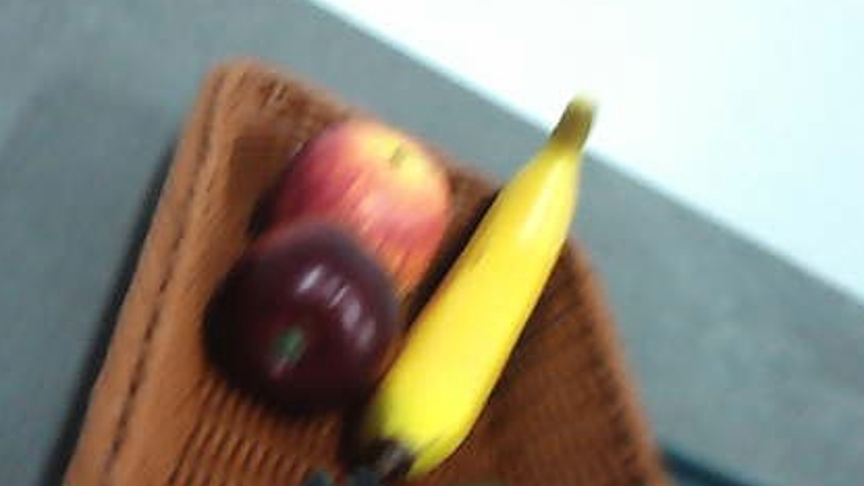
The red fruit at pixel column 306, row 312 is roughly 0.060 m across.
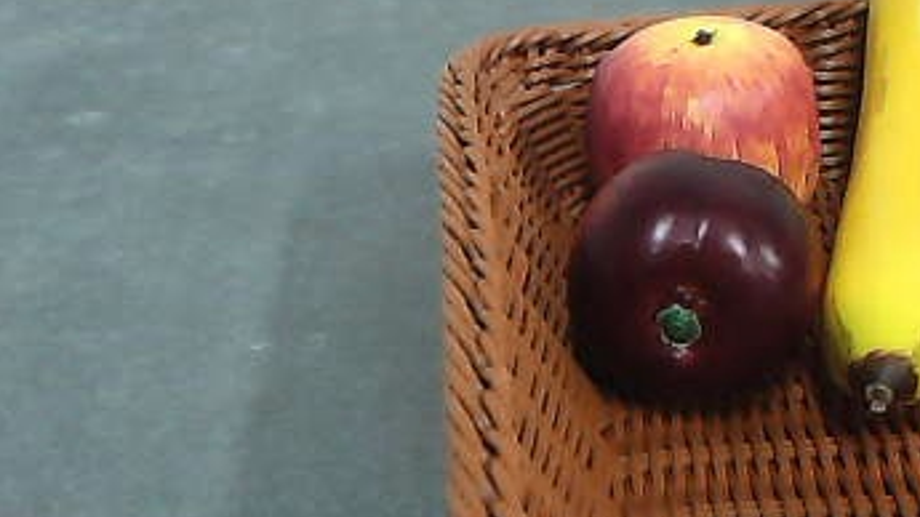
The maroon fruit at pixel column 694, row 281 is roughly 0.062 m across.
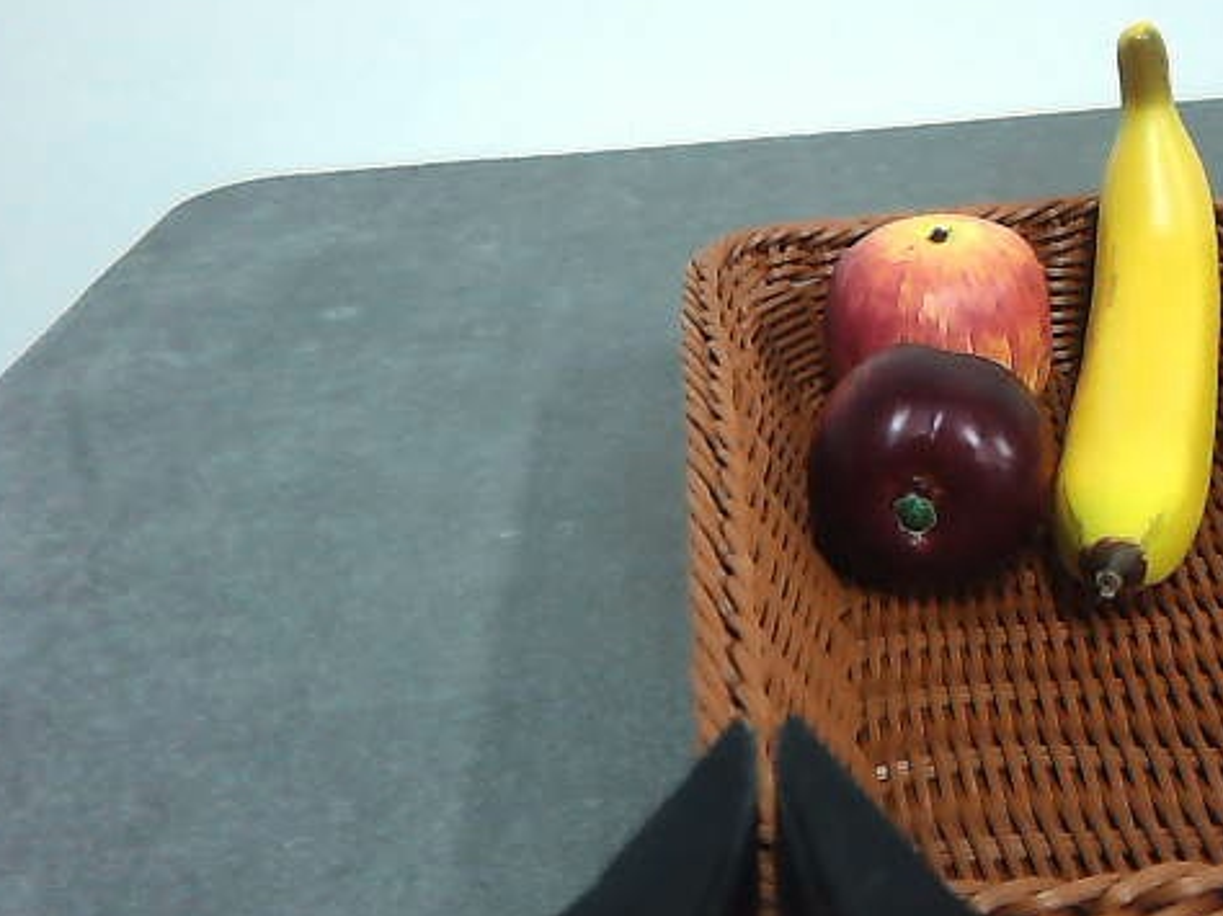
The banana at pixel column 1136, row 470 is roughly 0.037 m across.
